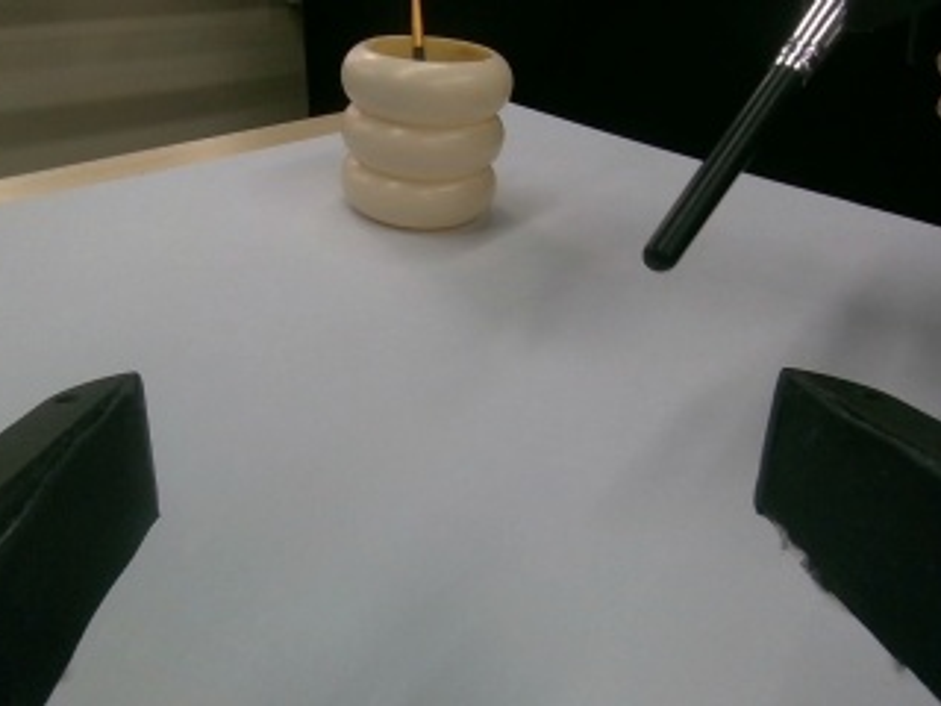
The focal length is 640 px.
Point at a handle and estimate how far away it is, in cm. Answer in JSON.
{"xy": [733, 145], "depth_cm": 20.3}
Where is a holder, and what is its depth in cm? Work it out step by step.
Location: (424, 133)
Endpoints: (342, 132), (504, 132)
Size in pixels = 504 - 342 = 162 px
Actual size ≈ 9.9 cm
Depth = focal length * actual size / size in pixels = 640 * 9.9 / 162 = 39.1 cm
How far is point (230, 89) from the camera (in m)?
1.687
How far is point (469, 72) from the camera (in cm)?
35.3
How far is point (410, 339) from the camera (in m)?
0.303
